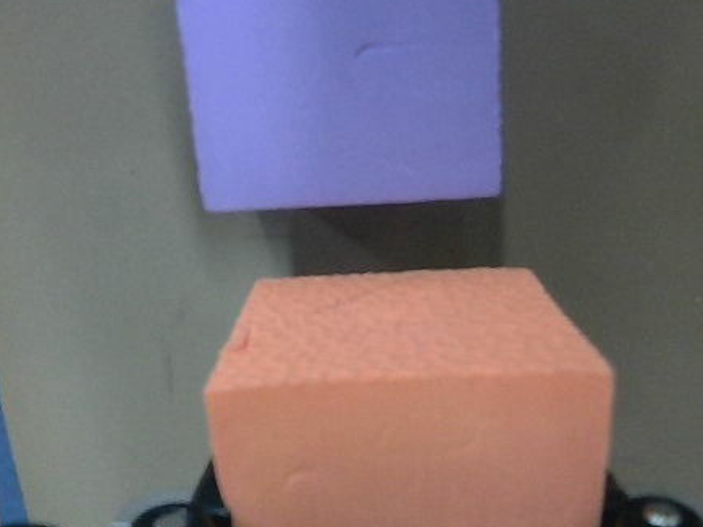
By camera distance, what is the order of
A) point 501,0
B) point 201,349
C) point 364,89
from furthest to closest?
point 201,349
point 501,0
point 364,89

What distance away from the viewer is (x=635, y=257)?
21.6cm

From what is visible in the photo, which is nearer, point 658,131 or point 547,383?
point 547,383

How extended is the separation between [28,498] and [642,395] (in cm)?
19.4

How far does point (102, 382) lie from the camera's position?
22.9cm

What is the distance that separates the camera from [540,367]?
111mm

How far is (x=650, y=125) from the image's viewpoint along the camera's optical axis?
0.21 m

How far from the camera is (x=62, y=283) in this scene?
0.725 ft

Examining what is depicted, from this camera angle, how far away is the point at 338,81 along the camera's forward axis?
0.475ft

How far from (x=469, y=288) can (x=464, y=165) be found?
0.02 meters

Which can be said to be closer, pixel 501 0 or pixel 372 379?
pixel 372 379

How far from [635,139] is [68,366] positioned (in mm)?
177

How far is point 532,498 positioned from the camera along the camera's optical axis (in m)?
0.11

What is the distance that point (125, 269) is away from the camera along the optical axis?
8.64 inches

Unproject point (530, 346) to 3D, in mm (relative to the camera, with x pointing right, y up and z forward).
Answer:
(28, -13, 119)

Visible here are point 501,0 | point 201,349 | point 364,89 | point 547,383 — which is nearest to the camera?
point 547,383

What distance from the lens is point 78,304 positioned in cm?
22.3

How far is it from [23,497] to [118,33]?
14.8 centimetres

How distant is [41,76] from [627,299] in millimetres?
176

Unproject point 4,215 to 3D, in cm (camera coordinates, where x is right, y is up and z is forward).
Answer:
(-10.0, 1.4, 21.6)

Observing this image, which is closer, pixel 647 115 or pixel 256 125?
pixel 256 125

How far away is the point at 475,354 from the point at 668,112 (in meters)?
0.12

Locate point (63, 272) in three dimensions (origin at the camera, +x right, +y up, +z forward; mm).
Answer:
(-84, -3, 220)
